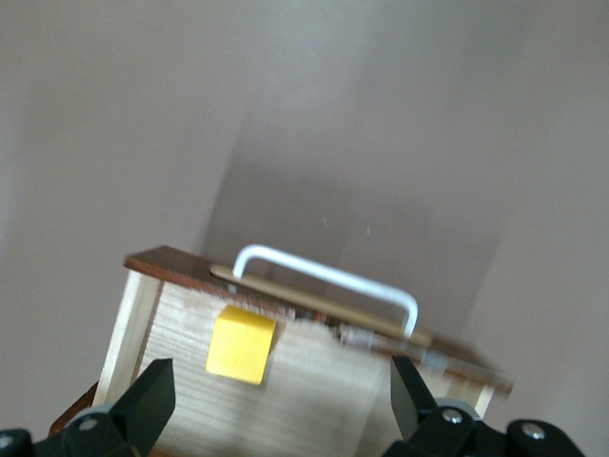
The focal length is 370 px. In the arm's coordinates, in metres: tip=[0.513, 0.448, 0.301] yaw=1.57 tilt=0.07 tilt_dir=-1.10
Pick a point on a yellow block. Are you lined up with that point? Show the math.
Yellow block: at (240, 347)
Where the gripper would land: (303, 271)
Gap right in the image ≈ -0.053 m
Gap up in the image ≈ -0.059 m
Image right, in the arm's axes = (cos(yaw), sin(yaw)) = (cos(1.57), sin(1.57)) = (0.001, 1.000)
Image up, in the arm's axes = (-sin(yaw), cos(yaw)) = (-1.000, 0.001)
Move = gap right · image right + gap up · image up = -0.053 · (0.001, 1.000) + (-0.059) · (-1.000, 0.001) = (0.059, -0.053) m
New position = tip + move = (0.513, 0.448) + (0.059, -0.053) = (0.572, 0.395) m
Distance to move = √(0.059² + (-0.053)²) = 0.079 m
Lined up (within 0.02 m)? 0.079 ≥ 0.02, so no
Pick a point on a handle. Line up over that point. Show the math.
Handle: at (360, 285)
Where the gripper would land: (303, 271)
Gap right in the image ≈ 0.050 m
Gap up in the image ≈ -0.012 m
Image right, in the arm's axes = (cos(yaw), sin(yaw)) = (cos(1.57), sin(1.57)) = (0.001, 1.000)
Image up, in the arm's axes = (-sin(yaw), cos(yaw)) = (-1.000, 0.001)
Move = gap right · image right + gap up · image up = 0.050 · (0.001, 1.000) + (-0.012) · (-1.000, 0.001) = (0.012, 0.050) m
New position = tip + move = (0.513, 0.448) + (0.012, 0.050) = (0.525, 0.498) m
Distance to move = √(0.012² + 0.050²) = 0.051 m
Lined up to begin with (within 0.02 m)? 0.051 ≥ 0.02, so no
